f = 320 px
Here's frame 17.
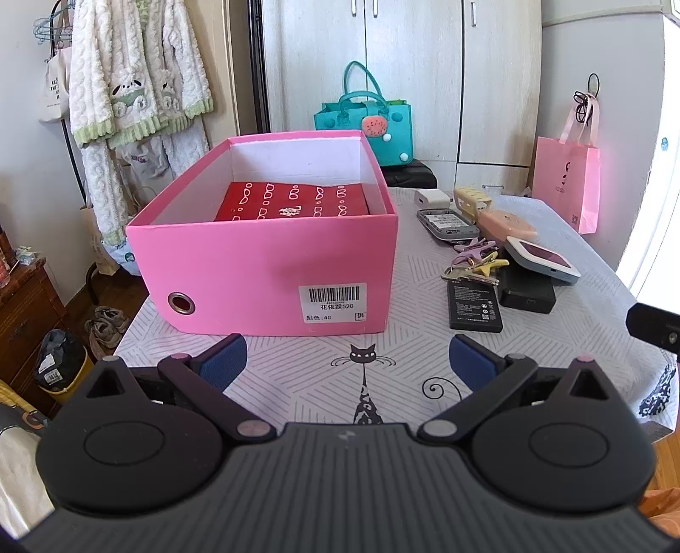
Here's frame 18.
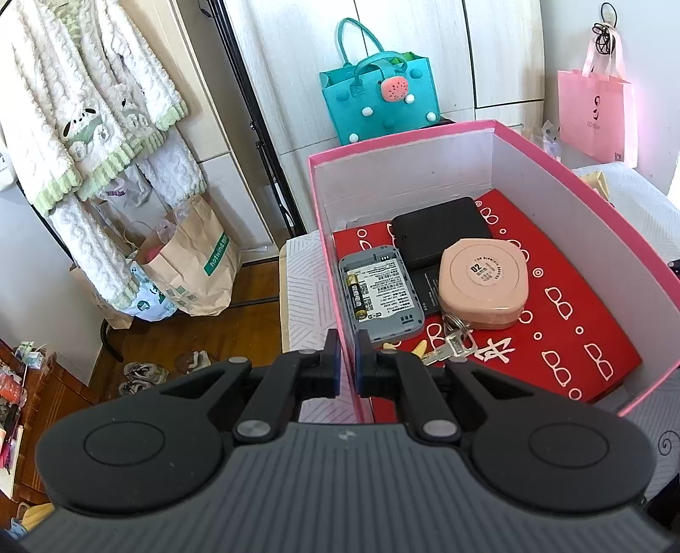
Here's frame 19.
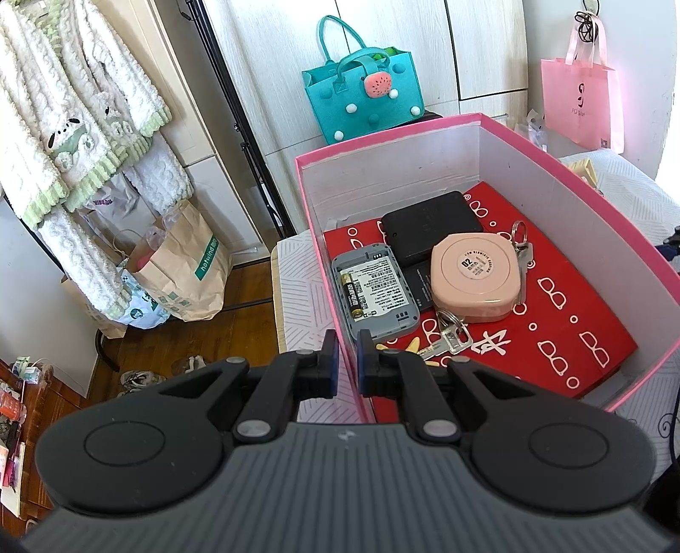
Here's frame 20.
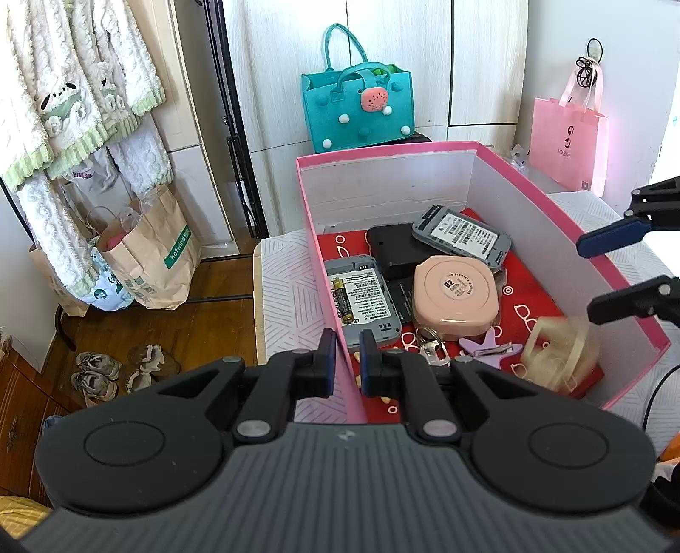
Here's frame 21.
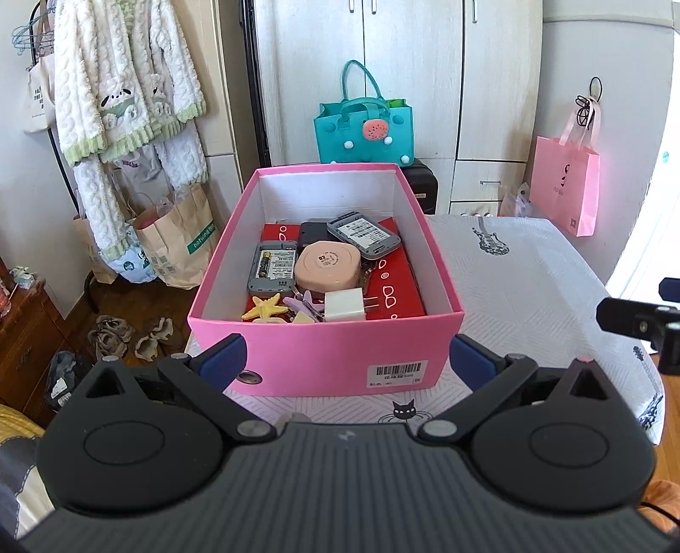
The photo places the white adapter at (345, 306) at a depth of 13 inches.
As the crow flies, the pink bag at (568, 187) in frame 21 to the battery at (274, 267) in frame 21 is 37 inches.
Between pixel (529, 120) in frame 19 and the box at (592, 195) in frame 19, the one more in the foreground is the box at (592, 195) in frame 19.
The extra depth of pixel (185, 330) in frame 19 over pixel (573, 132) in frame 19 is 17 inches.
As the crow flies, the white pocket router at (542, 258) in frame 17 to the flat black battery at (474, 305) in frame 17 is 4 inches.
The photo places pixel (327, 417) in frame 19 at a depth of 8 inches.
